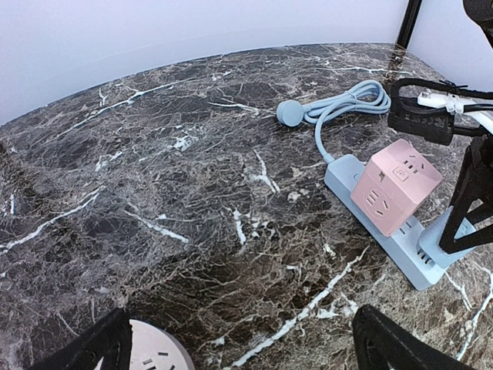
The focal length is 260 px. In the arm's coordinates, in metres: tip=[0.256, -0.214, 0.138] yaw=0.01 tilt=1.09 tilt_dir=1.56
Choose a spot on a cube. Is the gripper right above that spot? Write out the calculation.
Cube: pixel (396, 193)
Where the gripper would land: (239, 347)
Error right in the picture ~ 0.130 m
Error up in the picture ~ 0.101 m
Picture right, in the arm's axes = (cos(yaw), sin(yaw)) = (cos(0.01), sin(0.01)) = (1.000, 0.010)
Picture up, in the arm's axes = (-sin(yaw), cos(yaw)) = (-0.010, 1.000)
Move = error right * picture right + error up * picture up = 0.130 * (1.000, 0.010) + 0.101 * (-0.010, 1.000) = (0.129, 0.102) m
New position = tip + move = (0.256, -0.214) + (0.129, 0.102) = (0.385, -0.112) m
Length of the move = sqrt(0.129**2 + 0.102**2) = 0.164 m
Lined up (within 0.02 m)? 0.164 >= 0.02, so no
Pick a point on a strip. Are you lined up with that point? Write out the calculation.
Strip: pixel (338, 174)
Where the gripper would land: (239, 347)
Error right in the picture ~ 0.108 m
Error up in the picture ~ 0.164 m
Picture right, in the arm's axes = (cos(yaw), sin(yaw)) = (cos(0.01), sin(0.01)) = (1.000, 0.010)
Picture up, in the arm's axes = (-sin(yaw), cos(yaw)) = (-0.010, 1.000)
Move = error right * picture right + error up * picture up = 0.108 * (1.000, 0.010) + 0.164 * (-0.010, 1.000) = (0.106, 0.165) m
New position = tip + move = (0.256, -0.214) + (0.106, 0.165) = (0.362, -0.049) m
Length of the move = sqrt(0.106**2 + 0.165**2) = 0.196 m
Lined up (within 0.02 m)? 0.196 >= 0.02, so no
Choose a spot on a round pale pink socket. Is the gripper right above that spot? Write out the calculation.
Round pale pink socket: pixel (149, 351)
Where the gripper would land: (239, 347)
Error right in the picture ~ -0.068 m
Error up in the picture ~ -0.009 m
Picture right, in the arm's axes = (cos(yaw), sin(yaw)) = (cos(0.01), sin(0.01)) = (1.000, 0.010)
Picture up, in the arm's axes = (-sin(yaw), cos(yaw)) = (-0.010, 1.000)
Move = error right * picture right + error up * picture up = -0.068 * (1.000, 0.010) + (-0.009) * (-0.010, 1.000) = (-0.068, -0.010) m
New position = tip + move = (0.256, -0.214) + (-0.068, -0.010) = (0.188, -0.224) m
Length of the move = sqrt((-0.068)**2 + (-0.010)**2) = 0.069 m
Lined up (within 0.02 m)? 0.069 >= 0.02, so no
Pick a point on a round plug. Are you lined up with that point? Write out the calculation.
Round plug: pixel (290, 113)
Where the gripper would land: (239, 347)
Error right in the picture ~ 0.071 m
Error up in the picture ~ 0.276 m
Picture right, in the arm's axes = (cos(yaw), sin(yaw)) = (cos(0.01), sin(0.01)) = (1.000, 0.010)
Picture up, in the arm's axes = (-sin(yaw), cos(yaw)) = (-0.010, 1.000)
Move = error right * picture right + error up * picture up = 0.071 * (1.000, 0.010) + 0.276 * (-0.010, 1.000) = (0.068, 0.277) m
New position = tip + move = (0.256, -0.214) + (0.068, 0.277) = (0.324, 0.063) m
Length of the move = sqrt(0.068**2 + 0.277**2) = 0.285 m
Lined up (within 0.02 m)? 0.285 >= 0.02, so no
